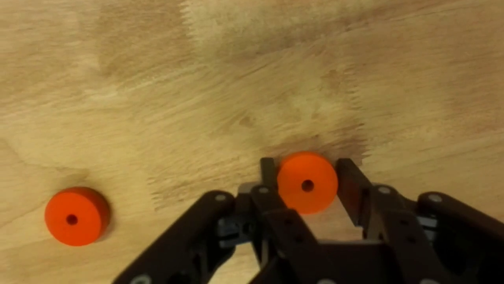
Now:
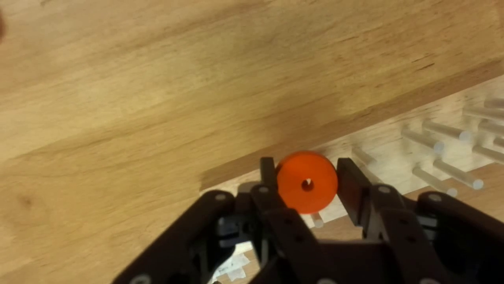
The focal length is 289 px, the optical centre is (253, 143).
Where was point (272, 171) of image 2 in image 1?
on the gripper
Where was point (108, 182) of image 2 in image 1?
out of view
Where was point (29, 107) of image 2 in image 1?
out of view
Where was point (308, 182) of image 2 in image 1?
moved
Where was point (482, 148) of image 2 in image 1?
out of view
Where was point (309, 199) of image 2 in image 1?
moved
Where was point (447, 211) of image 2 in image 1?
on the gripper
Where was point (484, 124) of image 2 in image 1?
out of view
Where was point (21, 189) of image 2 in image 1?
out of view
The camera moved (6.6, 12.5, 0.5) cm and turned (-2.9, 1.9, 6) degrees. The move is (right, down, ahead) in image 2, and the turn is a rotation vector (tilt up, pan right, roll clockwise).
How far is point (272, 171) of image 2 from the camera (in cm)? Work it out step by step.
Match in image 1: it moves with the camera, so can't triangulate
Depth: about 14.6 cm
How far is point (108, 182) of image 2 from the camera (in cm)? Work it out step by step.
Match in image 1: out of view, so can't triangulate
Depth: about 20.4 cm
